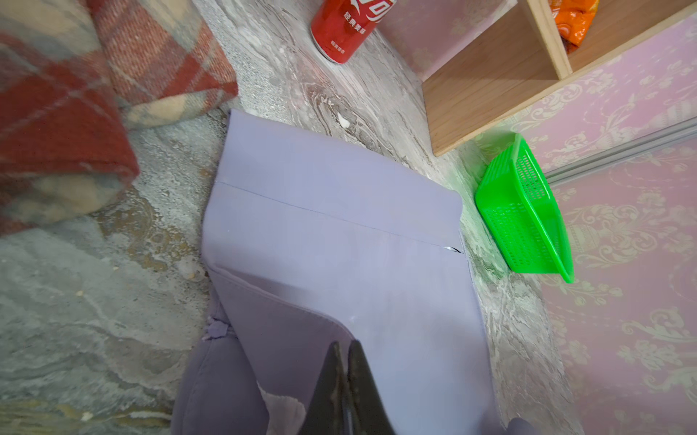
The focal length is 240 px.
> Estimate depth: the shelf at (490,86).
In camera coordinates, the shelf at (490,86) has a depth of 0.42 meters.
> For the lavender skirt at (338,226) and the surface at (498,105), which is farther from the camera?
Given the lavender skirt at (338,226) and the surface at (498,105), the farther one from the lens is the surface at (498,105).
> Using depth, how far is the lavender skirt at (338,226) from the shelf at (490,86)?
A straight line from the lavender skirt at (338,226) to the shelf at (490,86) would be 0.38 meters long.
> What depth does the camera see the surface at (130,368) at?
The depth of the surface at (130,368) is 0.12 meters.
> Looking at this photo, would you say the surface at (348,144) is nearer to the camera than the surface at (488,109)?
Yes
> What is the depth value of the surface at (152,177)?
Measured from the camera, the surface at (152,177) is 0.16 meters away.
